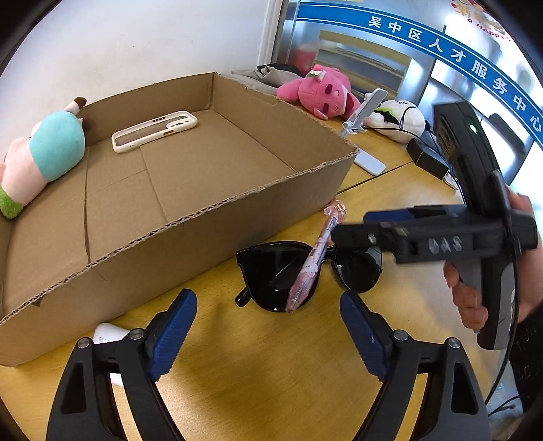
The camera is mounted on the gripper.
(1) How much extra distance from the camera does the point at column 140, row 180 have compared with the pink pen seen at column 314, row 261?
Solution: 7.8 cm
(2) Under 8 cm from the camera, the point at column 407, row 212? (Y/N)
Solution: N
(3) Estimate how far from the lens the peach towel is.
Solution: Can't see any peach towel
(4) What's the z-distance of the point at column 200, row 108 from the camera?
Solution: 36.0 cm
